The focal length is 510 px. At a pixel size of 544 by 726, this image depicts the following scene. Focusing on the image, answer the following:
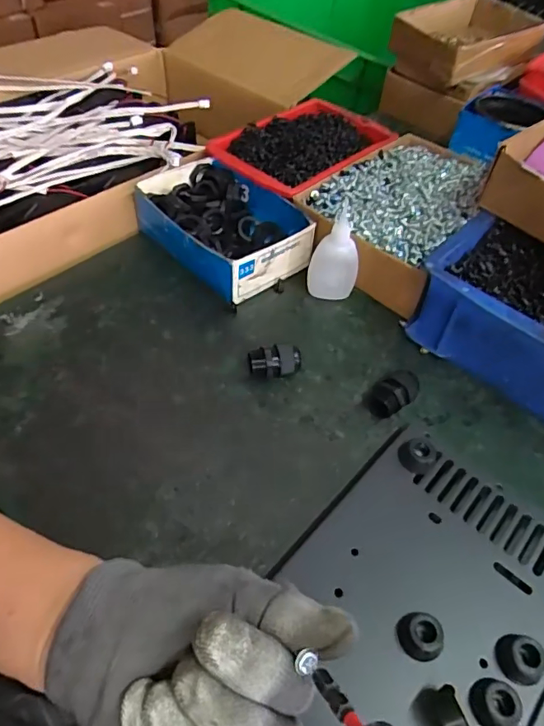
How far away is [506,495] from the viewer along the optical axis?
0.355 meters

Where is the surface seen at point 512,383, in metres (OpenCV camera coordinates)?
(0.197, 0.017, 0.415)

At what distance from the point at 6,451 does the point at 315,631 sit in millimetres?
271

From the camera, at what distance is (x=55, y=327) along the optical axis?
446 mm

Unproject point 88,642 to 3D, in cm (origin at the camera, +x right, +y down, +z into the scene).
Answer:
(-7.7, 11.7, 21.3)

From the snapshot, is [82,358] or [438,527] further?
[82,358]

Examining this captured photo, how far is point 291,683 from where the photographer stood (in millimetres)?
187

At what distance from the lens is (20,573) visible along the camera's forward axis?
0.790 feet

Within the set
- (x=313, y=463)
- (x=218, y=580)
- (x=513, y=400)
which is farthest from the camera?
(x=513, y=400)

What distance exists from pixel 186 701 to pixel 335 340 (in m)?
0.318

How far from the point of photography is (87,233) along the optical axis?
510 mm

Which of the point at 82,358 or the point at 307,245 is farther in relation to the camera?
the point at 307,245

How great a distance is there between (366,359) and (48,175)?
376 millimetres

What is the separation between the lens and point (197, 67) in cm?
73.4

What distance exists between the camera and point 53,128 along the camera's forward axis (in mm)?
593

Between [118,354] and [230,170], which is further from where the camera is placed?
[230,170]

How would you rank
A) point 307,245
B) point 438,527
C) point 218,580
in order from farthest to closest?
point 307,245, point 438,527, point 218,580

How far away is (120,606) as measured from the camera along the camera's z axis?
21.6cm

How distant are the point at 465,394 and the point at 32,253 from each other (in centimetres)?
41.2

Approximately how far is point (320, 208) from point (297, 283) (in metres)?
0.075

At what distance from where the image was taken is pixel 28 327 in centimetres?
44.2

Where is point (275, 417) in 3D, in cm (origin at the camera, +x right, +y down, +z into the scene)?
(0.3, 4.3, 40.0)

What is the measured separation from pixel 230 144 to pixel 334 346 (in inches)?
10.61
